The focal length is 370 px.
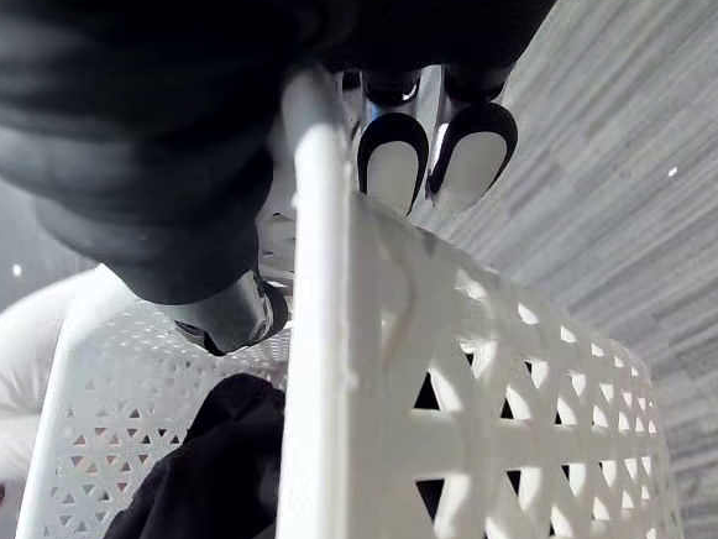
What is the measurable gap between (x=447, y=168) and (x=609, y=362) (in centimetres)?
10.6

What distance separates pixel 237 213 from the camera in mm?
61

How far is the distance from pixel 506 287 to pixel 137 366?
0.700 feet

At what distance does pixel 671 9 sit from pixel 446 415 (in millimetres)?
1048

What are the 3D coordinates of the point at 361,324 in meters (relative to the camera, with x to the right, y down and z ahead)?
(0.000, 0.007, 0.050)

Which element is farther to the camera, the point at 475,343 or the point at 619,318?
the point at 619,318

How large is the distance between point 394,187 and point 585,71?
1.054m

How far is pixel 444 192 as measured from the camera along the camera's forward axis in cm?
12.4

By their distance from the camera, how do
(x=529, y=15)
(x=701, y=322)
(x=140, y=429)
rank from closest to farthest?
1. (x=529, y=15)
2. (x=140, y=429)
3. (x=701, y=322)

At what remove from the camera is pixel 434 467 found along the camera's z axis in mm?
56

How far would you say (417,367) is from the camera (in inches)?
2.44

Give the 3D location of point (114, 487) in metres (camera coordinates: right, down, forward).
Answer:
(-0.143, 0.128, 0.211)

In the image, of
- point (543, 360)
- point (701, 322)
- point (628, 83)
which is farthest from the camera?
point (628, 83)

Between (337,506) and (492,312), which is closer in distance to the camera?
(337,506)

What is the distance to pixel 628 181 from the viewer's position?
75.5 cm

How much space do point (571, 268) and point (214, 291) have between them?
0.893 m

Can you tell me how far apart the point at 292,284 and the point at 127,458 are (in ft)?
0.628

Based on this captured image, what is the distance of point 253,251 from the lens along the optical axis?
0.247ft

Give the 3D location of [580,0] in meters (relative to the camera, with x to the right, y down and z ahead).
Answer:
(0.565, -0.688, 0.983)

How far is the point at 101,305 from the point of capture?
187 millimetres

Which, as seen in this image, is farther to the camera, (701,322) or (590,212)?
(590,212)

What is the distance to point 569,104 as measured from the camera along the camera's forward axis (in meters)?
0.940

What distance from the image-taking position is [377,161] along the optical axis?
0.108 m
